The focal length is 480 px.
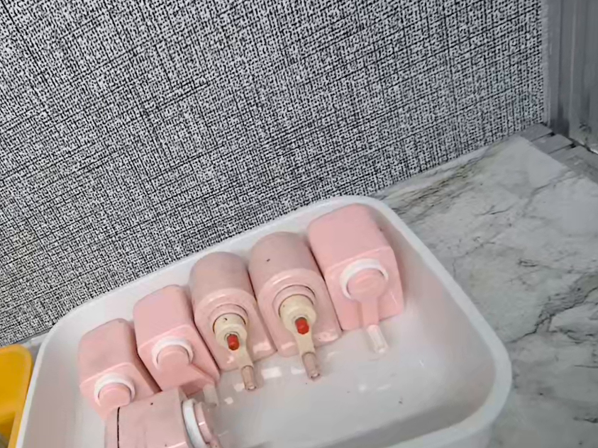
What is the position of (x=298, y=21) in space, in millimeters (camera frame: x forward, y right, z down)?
(528, -9, -189)

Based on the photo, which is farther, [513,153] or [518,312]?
[513,153]

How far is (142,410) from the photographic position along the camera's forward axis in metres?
0.325

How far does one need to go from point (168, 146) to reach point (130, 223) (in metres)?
0.104

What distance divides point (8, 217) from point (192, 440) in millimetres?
388

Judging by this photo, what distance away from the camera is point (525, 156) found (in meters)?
0.582

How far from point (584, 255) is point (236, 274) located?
0.273 metres

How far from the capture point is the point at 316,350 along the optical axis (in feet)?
1.437

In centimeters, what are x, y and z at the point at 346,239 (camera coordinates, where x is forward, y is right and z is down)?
(41.4, 3.2, 1.4)

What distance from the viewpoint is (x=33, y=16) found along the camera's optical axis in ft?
1.461

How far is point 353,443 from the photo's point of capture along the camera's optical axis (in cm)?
36.6

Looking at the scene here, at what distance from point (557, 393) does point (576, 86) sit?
34.5cm

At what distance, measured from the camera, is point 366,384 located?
1.323 ft

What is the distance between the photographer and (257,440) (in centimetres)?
38.1

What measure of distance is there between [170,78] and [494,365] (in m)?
0.388

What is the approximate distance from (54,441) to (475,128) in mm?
551

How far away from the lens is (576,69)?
0.600 m

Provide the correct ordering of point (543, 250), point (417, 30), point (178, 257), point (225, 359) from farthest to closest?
point (178, 257) → point (417, 30) → point (543, 250) → point (225, 359)

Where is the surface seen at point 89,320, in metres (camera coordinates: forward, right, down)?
(0.457, -0.219, 0.094)

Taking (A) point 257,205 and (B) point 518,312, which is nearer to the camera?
(B) point 518,312

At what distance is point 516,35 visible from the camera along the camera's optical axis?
60.0 centimetres

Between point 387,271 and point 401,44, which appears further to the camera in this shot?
point 401,44

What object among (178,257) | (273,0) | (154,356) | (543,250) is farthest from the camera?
(178,257)
